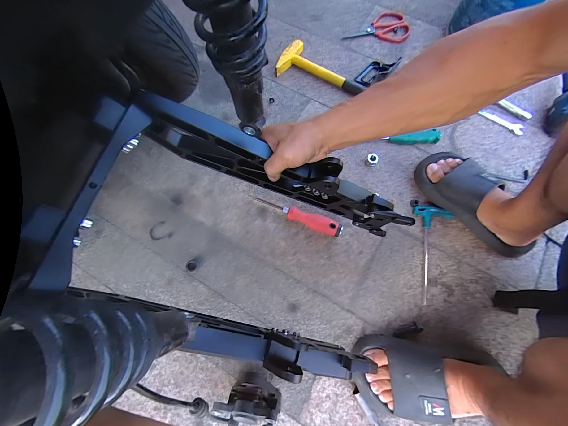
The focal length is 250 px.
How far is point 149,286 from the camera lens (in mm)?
479

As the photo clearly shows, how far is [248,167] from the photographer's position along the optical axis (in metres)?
0.361

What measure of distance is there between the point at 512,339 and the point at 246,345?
499mm

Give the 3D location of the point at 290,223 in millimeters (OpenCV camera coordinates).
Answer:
(14, 21, 518)

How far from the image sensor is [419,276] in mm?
485

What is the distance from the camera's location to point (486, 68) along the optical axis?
24.4cm

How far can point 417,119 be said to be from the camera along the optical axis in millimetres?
290

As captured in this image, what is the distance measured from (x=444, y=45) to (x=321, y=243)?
0.354 metres

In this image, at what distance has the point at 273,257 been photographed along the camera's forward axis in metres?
0.500

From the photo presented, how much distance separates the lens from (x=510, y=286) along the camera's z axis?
1.568ft

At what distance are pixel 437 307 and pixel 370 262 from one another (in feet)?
0.475

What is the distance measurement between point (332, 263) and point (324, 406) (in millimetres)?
242

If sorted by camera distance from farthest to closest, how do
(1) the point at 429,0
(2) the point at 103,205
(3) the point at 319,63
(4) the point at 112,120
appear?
(1) the point at 429,0 > (3) the point at 319,63 > (2) the point at 103,205 > (4) the point at 112,120

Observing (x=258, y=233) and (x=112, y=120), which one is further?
(x=258, y=233)

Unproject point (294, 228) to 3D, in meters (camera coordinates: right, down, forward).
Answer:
(0.021, 0.032, 0.514)

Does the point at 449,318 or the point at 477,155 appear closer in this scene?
the point at 449,318

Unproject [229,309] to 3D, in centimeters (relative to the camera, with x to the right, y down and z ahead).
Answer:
(-10.3, 18.4, 46.7)

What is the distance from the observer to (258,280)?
1.595ft

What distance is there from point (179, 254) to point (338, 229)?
32.4cm

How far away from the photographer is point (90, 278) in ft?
1.585

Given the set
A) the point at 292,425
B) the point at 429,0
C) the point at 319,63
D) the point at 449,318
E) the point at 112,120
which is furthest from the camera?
the point at 429,0

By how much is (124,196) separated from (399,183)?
60.6 cm

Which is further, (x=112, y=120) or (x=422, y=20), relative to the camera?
(x=422, y=20)
